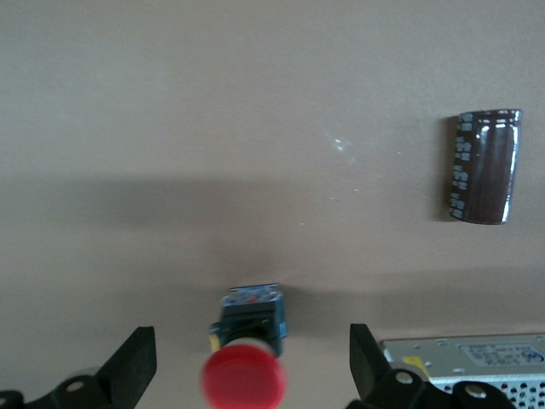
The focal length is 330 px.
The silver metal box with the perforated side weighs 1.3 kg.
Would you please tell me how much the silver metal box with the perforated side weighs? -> 1.3 kg
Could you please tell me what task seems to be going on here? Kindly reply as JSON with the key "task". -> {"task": "using a gripper to pick up or handle a red push-button"}
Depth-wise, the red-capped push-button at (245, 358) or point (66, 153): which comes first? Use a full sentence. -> Of the red-capped push-button at (245, 358) and point (66, 153), the one in front from the camera's view is the red-capped push-button at (245, 358).
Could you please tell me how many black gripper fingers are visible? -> Two gripper fingers
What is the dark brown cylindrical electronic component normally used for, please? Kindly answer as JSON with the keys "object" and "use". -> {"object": "capacitor", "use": "storing and releasing electrical charge in a circuit"}
